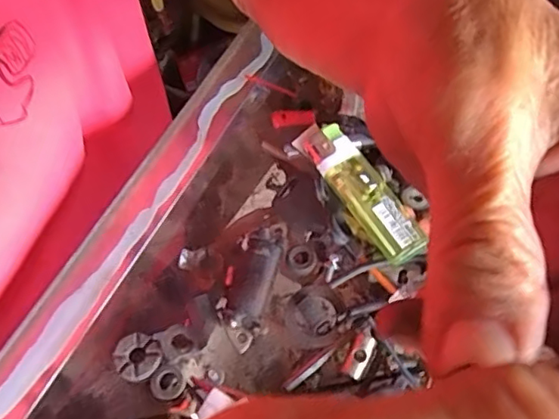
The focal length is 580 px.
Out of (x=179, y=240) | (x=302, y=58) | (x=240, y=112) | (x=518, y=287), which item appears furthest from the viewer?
(x=240, y=112)

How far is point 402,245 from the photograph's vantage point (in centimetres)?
27.8

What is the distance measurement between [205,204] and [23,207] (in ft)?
0.31

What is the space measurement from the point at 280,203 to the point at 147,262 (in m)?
0.08

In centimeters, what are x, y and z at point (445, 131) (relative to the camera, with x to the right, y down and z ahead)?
(3.3, -1.6, 11.3)

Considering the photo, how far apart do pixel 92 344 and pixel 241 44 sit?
0.21 m

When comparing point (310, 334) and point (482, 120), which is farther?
point (310, 334)

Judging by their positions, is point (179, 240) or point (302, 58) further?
point (179, 240)

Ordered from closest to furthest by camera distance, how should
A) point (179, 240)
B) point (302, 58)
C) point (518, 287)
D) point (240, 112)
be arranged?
1. point (518, 287)
2. point (302, 58)
3. point (179, 240)
4. point (240, 112)

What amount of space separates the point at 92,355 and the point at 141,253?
0.06 meters

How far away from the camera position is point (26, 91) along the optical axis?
11.93 inches

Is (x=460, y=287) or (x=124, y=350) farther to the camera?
(x=124, y=350)

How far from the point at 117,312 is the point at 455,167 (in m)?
0.23

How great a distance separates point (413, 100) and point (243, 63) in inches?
10.55

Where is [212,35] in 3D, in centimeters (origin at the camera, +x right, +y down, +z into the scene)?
(-13.2, -34.7, 115.6)

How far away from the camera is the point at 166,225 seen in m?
0.32

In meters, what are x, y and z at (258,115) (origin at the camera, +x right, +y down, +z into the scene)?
(-0.013, -0.057, 0.350)

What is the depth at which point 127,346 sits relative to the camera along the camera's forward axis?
27.9cm

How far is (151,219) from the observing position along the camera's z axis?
0.33m

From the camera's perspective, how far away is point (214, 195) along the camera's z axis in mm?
328

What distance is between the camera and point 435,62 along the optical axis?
0.12 metres

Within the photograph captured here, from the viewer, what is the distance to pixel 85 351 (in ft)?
0.96

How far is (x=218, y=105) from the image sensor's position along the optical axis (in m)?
0.36
